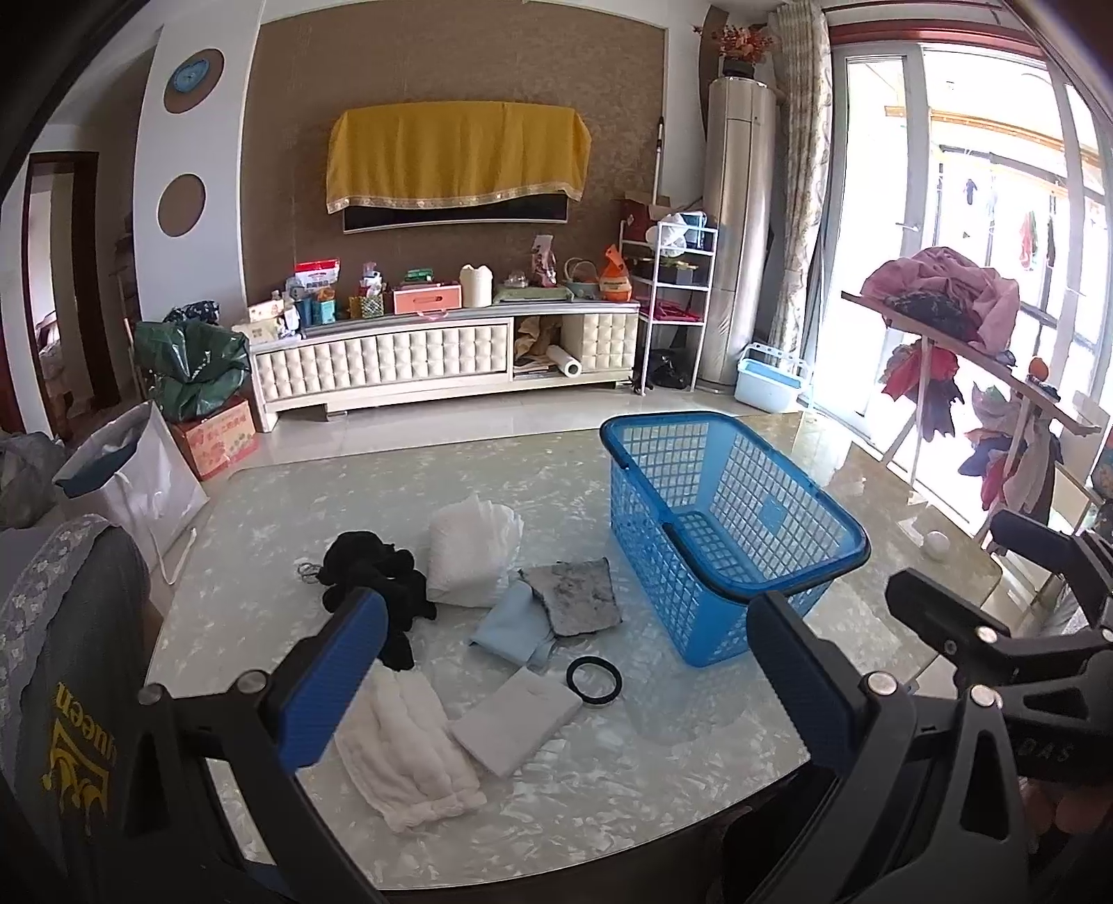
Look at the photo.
x, y, z in cm of the black plush toy relative to the camera (x right, y down, z forward)?
Answer:
(-19.6, 8.9, 36.7)
